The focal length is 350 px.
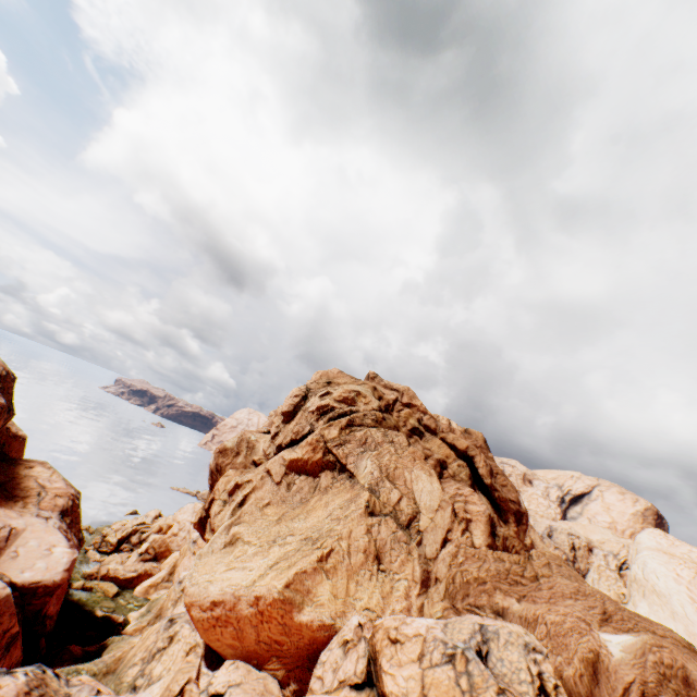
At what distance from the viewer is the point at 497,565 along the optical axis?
89.5 ft

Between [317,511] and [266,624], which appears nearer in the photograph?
[266,624]

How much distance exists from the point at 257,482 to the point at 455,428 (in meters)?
29.2

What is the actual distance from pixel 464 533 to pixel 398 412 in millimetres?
13844

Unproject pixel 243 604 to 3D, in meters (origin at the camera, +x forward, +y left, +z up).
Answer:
(23.47, 7.08, -17.27)

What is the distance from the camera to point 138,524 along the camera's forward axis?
58.8 metres

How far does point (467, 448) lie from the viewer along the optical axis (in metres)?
40.0

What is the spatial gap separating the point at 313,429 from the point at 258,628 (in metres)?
15.8

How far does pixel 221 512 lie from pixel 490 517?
25.9 m

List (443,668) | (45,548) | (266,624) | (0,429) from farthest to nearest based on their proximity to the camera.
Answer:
1. (0,429)
2. (45,548)
3. (266,624)
4. (443,668)

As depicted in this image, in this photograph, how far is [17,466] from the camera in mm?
34438

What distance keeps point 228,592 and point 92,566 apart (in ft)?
134

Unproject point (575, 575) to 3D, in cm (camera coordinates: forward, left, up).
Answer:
(2844, -1853, -1853)

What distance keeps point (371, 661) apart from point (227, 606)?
10086mm

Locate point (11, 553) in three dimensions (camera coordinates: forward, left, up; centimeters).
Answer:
(2658, 2571, -1566)

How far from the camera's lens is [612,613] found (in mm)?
20703

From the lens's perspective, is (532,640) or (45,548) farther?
(45,548)

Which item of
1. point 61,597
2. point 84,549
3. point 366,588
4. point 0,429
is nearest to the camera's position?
point 366,588

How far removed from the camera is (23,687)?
12.6 metres

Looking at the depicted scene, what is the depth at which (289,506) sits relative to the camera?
30359 mm

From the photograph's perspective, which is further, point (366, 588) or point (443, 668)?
point (366, 588)

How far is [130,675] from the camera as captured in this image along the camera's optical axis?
23.8 meters

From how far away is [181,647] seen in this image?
24641 millimetres
